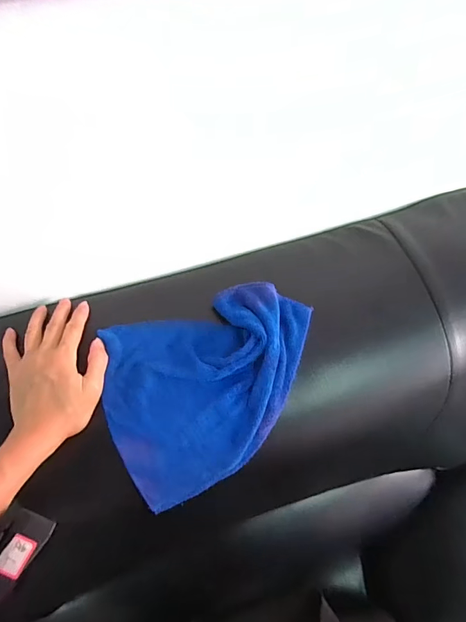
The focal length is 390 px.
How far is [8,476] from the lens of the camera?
1.050 feet

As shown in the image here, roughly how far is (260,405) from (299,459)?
282 millimetres

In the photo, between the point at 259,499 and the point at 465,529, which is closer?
the point at 259,499

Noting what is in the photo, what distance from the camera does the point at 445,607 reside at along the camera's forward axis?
2.248ft

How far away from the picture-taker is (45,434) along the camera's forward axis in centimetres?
35.1

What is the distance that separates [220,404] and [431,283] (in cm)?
27.9

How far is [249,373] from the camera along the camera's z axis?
15.40 inches

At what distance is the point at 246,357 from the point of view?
1.288 ft

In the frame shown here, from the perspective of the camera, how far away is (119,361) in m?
0.410

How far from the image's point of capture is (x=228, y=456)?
389mm

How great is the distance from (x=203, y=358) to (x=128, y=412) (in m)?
0.091

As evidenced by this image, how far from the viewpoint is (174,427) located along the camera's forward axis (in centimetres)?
38.9

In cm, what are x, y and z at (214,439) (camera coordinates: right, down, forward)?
(-1.8, 12.7, 38.9)

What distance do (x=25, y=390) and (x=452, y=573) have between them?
2.567 ft

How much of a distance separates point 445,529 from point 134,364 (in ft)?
2.266

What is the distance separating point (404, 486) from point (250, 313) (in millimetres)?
525

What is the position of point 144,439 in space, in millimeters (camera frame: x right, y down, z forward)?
(-87, 126, 386)

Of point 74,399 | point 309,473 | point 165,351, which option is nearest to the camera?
point 74,399

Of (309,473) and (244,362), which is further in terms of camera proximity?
(309,473)

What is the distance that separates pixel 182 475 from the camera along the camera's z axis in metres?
0.394

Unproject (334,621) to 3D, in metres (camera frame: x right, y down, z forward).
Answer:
(0.086, 0.263, 0.333)

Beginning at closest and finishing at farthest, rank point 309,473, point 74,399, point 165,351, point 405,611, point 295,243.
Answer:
point 74,399
point 165,351
point 295,243
point 309,473
point 405,611

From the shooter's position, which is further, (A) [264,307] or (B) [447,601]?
(B) [447,601]
